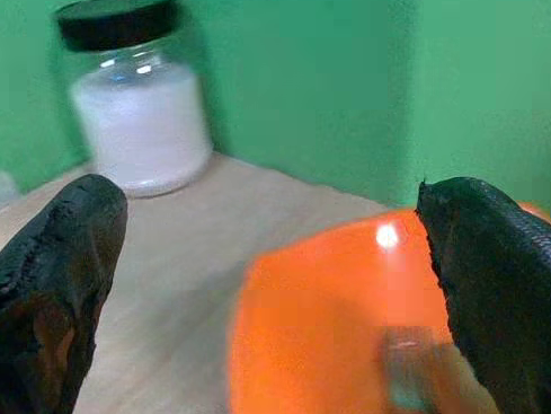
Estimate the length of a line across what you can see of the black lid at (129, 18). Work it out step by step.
Actual span ~ 8.4 cm
Edge pixels: (60, 30), (176, 10)
Apparent span = sqrt((176 - 60)**2 + (30 - 10)**2) = 118 px
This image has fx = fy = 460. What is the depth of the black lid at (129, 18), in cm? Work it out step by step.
Distance = focal length * actual span / apparent span = 460 * 8.4 / 118 = 32.7 cm
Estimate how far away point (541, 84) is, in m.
0.233
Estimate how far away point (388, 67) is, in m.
0.286
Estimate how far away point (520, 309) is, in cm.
6.7
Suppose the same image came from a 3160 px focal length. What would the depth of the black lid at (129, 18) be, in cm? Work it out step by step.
Distance = focal length * actual span / apparent span = 3160 * 8.4 / 118 = 224.9 cm
